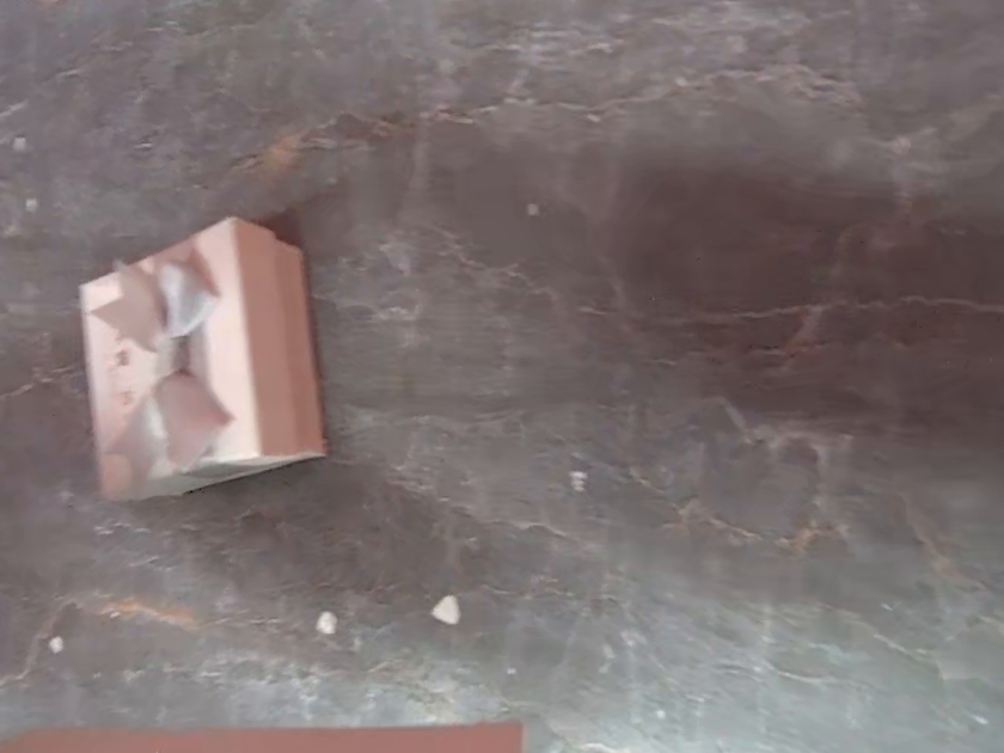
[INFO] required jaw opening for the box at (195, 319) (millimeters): 79
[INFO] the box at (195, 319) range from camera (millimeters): 260
